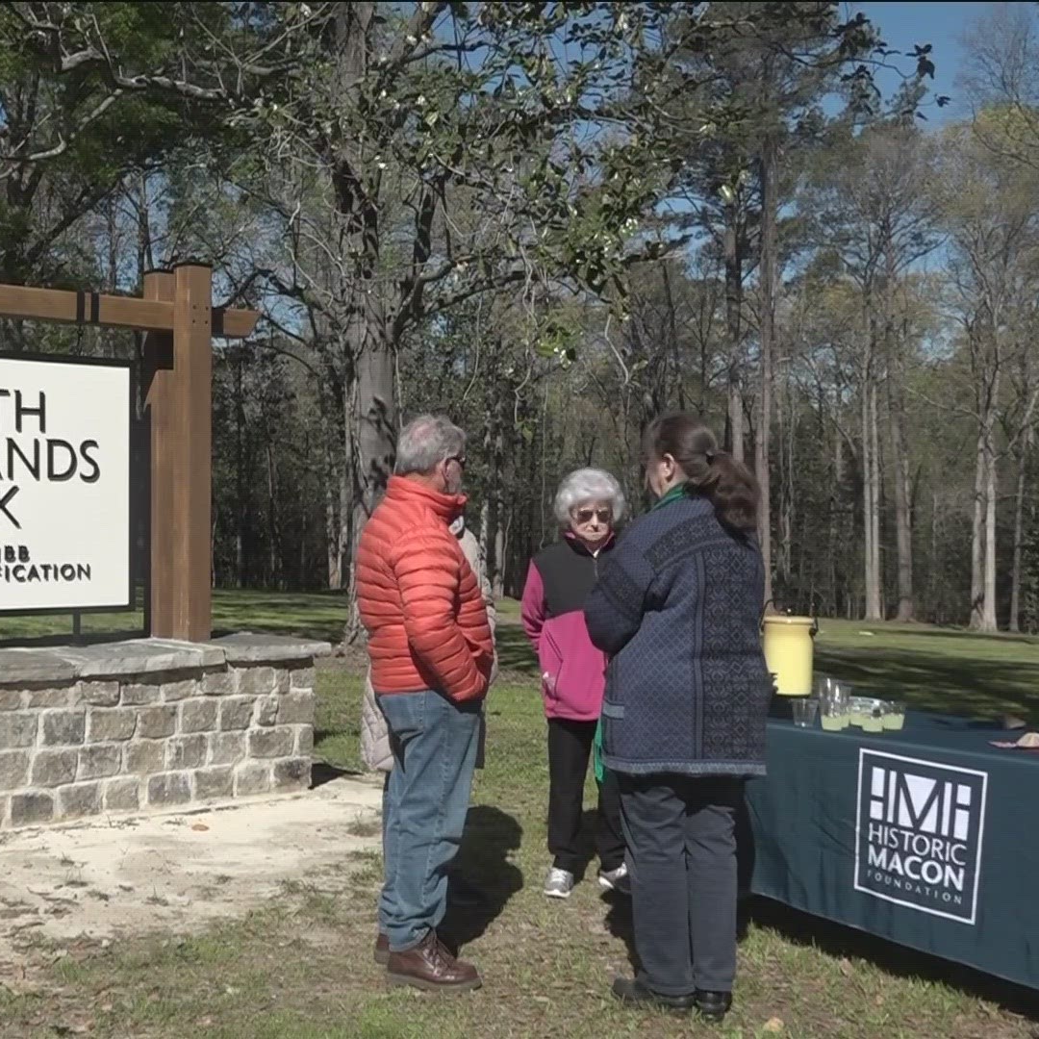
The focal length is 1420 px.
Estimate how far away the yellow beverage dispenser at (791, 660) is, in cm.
540.6
